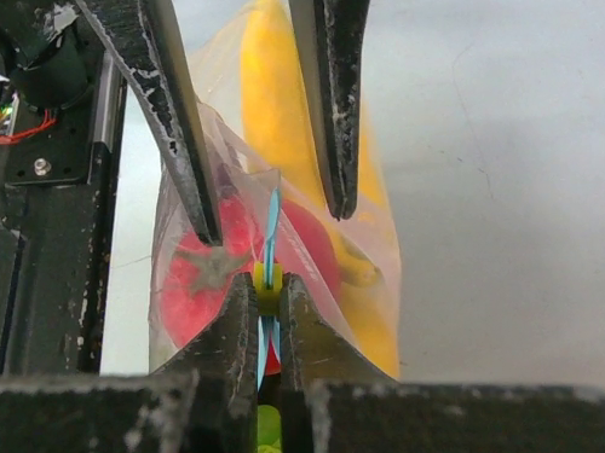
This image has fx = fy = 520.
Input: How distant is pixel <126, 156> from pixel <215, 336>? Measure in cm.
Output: 38.7 cm
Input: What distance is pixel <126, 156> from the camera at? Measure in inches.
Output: 17.6 in
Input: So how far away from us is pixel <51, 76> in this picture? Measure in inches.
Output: 16.2 in
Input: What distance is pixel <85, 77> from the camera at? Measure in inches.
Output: 17.8 in
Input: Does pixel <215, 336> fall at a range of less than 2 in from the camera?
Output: No
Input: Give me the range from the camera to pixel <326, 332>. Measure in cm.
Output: 9.8 cm
